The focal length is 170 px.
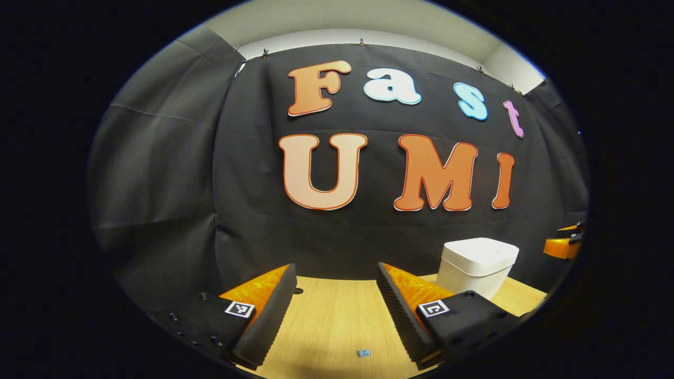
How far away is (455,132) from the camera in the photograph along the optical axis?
0.534m

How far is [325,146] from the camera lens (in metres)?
0.596

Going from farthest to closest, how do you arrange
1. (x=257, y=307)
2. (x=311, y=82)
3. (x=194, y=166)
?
1. (x=311, y=82)
2. (x=194, y=166)
3. (x=257, y=307)

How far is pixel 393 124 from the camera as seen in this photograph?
0.558 meters

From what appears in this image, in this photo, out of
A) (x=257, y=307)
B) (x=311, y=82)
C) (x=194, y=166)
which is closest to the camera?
(x=257, y=307)

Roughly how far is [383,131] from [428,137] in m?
0.181

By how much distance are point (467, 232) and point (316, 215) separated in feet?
2.086

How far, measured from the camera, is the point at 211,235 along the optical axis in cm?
49.8

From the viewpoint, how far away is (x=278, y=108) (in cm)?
60.7

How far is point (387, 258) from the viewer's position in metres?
0.601

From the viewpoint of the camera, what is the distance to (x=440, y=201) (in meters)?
0.554

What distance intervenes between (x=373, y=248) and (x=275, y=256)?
40.1 centimetres

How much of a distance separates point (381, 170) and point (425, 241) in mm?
366

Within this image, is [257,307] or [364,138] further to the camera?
[364,138]

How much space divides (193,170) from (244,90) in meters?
0.489

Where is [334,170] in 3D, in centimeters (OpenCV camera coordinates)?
(-0.9, -9.2, 59.7)

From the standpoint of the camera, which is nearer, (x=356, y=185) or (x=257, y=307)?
(x=257, y=307)

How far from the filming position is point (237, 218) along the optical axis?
0.566 meters

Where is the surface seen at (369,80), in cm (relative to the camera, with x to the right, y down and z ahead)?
(13.9, -55.5, 56.5)

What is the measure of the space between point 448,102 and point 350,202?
0.674 m

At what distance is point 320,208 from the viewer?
60.1 cm

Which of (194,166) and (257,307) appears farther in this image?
(194,166)

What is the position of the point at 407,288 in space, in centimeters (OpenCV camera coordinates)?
(4.8, 7.4, 9.2)
